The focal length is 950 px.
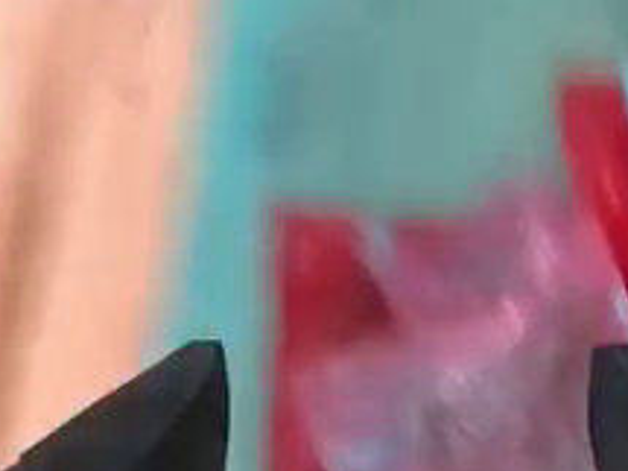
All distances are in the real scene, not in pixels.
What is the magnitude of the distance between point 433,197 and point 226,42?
0.273 feet

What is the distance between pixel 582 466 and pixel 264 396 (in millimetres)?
99

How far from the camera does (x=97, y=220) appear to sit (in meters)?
0.306

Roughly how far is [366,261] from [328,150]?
38 millimetres

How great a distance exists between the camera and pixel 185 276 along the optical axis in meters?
0.302

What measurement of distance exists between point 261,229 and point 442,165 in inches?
2.39

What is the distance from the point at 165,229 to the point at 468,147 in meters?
0.100

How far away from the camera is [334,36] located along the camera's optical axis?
304 millimetres

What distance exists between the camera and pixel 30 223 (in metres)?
0.307

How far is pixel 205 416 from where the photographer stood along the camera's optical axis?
8.9cm

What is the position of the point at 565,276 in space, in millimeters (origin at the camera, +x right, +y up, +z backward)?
(76, -12, -287)

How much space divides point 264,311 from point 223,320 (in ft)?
0.044

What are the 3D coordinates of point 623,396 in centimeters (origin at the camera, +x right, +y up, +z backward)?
(3.1, -1.6, -9.4)

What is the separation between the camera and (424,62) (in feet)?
0.987

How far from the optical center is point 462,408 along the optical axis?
0.926ft

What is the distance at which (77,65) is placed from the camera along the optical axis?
309 millimetres

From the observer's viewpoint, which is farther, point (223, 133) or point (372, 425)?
point (223, 133)

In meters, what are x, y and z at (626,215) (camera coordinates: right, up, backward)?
(0.094, 0.006, -0.284)

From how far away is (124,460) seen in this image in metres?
0.074
